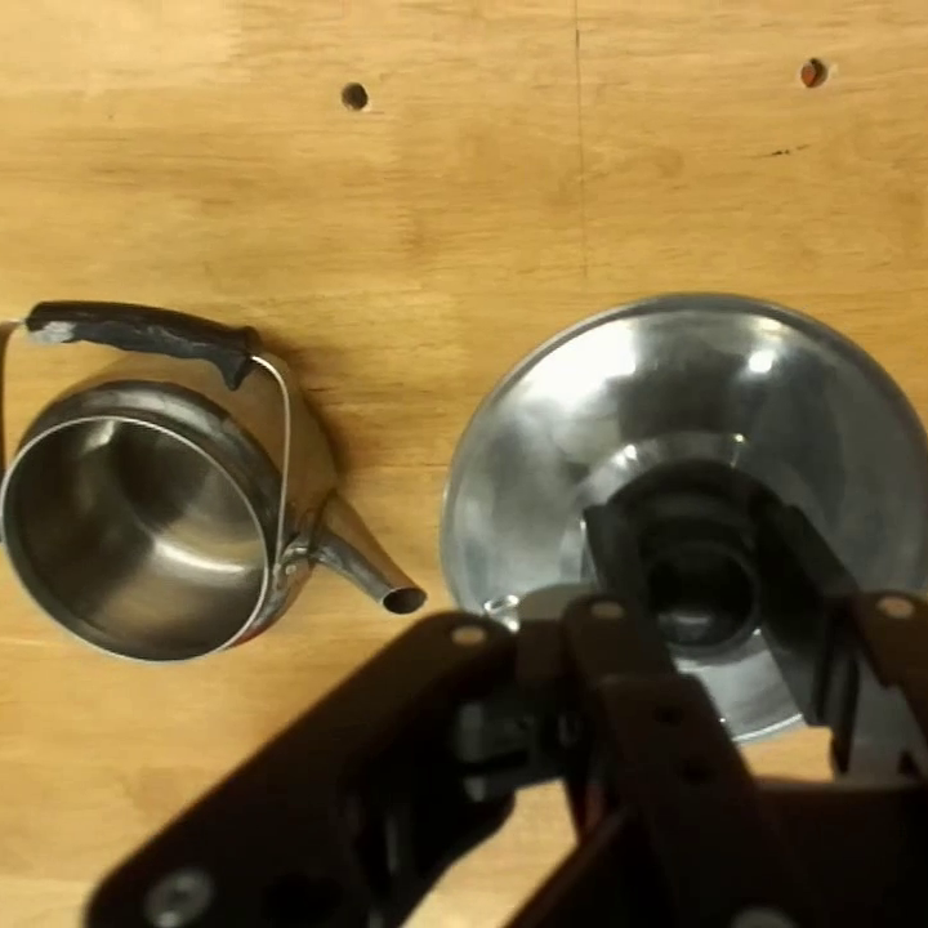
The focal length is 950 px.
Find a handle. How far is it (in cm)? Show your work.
Location: (130, 326)
Opposite edges: (34, 307), (252, 361)
Size in the image = √((252 − 34)² + (361 − 307)²) = 225 px
Real size ≈ 7.5 cm
Distance = focal length × real size / size in the image = 950 × 7.5 / 225 = 31.7 cm
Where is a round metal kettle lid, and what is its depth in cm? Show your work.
Location: (697, 375)
Opposite edges: (454, 457), (925, 438)
Size in the image = √((925 − 454)² + (457 − 438)²) = 471 px
Real size ≈ 8.8 cm
Distance = focal length × real size / size in the image = 950 × 8.8 / 471 = 17.7 cm
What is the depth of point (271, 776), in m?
0.093
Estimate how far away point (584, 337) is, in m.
0.173
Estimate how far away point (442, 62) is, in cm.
33.2
